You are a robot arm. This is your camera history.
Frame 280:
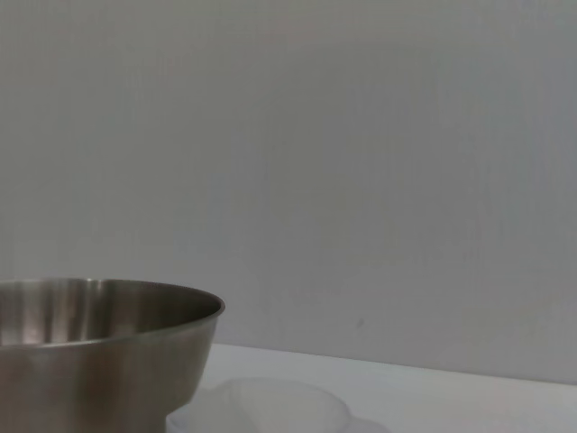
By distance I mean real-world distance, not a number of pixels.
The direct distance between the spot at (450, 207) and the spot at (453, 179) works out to 1.1 inches.
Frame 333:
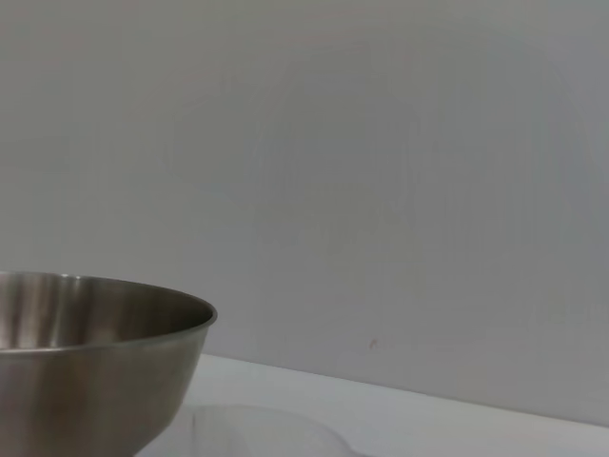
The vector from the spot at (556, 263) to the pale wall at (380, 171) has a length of 6.5 inches.
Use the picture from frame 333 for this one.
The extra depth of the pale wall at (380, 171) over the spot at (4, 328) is 4.3 inches.
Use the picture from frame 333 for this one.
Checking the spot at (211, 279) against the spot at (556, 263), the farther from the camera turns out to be the spot at (211, 279).
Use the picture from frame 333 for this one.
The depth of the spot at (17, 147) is 23.5 inches.
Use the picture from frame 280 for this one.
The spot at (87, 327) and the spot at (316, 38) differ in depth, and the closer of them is the spot at (87, 327).
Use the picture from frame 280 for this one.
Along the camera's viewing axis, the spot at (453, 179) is 20.7 inches out.
